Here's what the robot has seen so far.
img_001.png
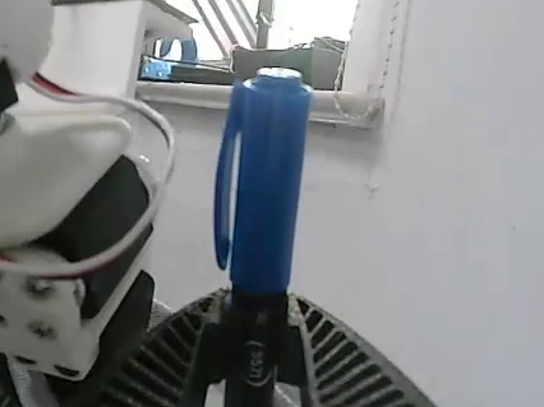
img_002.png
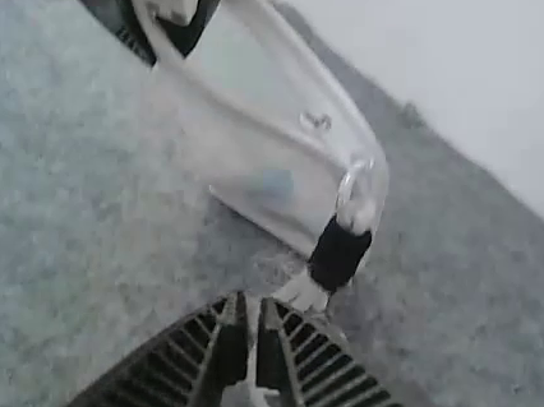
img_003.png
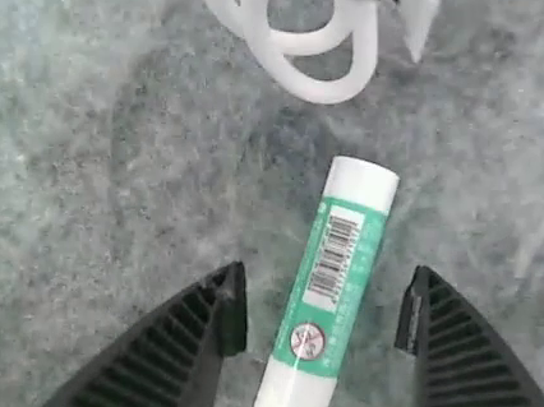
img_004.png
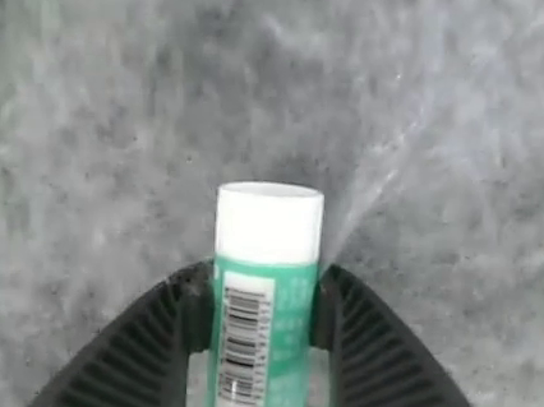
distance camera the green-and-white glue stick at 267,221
Roughly 109mm.
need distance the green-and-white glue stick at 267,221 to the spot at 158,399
Straight line: 36mm.
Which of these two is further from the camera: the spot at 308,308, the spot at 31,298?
The spot at 31,298, it's more distant.
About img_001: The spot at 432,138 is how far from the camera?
Looks like 511mm.
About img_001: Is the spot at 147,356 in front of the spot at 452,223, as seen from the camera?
Yes
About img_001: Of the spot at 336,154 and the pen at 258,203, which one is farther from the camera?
the spot at 336,154
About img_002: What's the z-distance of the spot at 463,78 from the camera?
Approximately 523mm.
